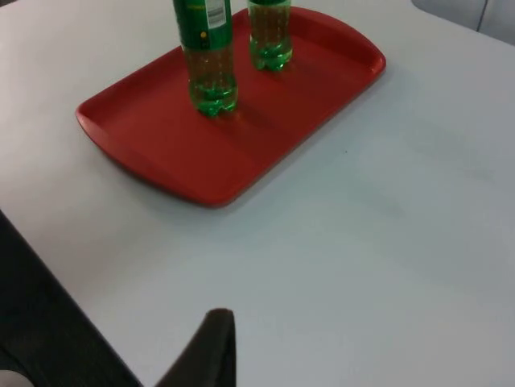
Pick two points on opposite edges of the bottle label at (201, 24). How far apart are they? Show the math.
Real size ≈ 5.8 cm
Opposite edges: (178, 24), (231, 24)
Apparent size = 231 − 178 = 53 px
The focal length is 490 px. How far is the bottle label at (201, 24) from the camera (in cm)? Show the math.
Depth = focal length × real size ÷ apparent size = 490 × 5.8 ÷ 53 = 53.6 cm
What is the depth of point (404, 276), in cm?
45.6
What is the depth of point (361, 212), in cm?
50.9
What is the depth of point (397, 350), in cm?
40.9
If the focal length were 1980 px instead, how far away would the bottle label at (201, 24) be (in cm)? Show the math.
Depth = focal length × real size ÷ apparent size = 1980 × 5.8 ÷ 53 = 216.7 cm
